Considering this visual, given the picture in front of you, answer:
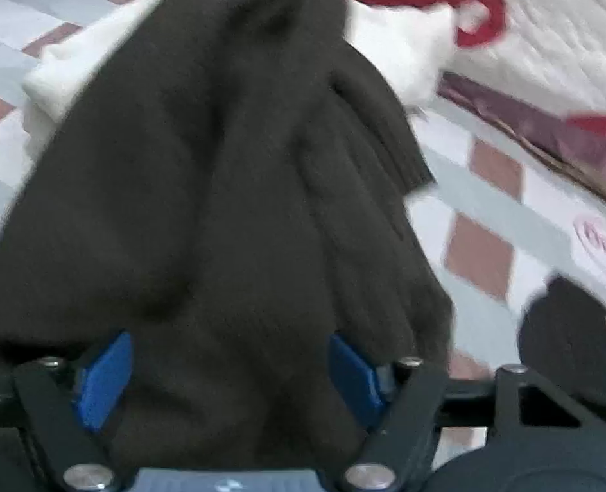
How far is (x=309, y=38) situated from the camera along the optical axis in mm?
231

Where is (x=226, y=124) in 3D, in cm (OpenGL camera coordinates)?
(-3.8, 6.1, -23.3)

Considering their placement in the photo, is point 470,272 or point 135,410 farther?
point 470,272

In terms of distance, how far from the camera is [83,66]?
0.29m

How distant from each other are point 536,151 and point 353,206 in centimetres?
42.2

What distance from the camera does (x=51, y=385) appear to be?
0.268 ft

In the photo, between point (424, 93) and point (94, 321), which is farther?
point (424, 93)

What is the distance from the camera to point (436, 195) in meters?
0.43

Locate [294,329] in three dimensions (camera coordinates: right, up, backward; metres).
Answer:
(-0.003, -0.033, -0.189)

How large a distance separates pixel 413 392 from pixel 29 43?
496 mm

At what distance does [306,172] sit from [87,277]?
11.0 cm

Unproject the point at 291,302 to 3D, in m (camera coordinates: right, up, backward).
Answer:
(-0.005, -0.023, -0.191)

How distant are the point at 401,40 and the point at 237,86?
0.839ft

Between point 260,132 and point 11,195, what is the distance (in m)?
0.21

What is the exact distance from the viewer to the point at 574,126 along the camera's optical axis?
493 mm

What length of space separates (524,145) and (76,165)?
500 millimetres

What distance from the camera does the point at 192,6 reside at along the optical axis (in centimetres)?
24.2

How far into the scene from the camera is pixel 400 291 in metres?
0.20

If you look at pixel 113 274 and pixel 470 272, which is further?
pixel 470 272

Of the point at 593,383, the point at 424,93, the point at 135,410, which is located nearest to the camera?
the point at 135,410

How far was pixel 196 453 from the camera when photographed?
185 mm

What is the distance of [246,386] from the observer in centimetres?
19.2

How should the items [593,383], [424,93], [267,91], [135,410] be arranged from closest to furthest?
1. [135,410]
2. [267,91]
3. [593,383]
4. [424,93]
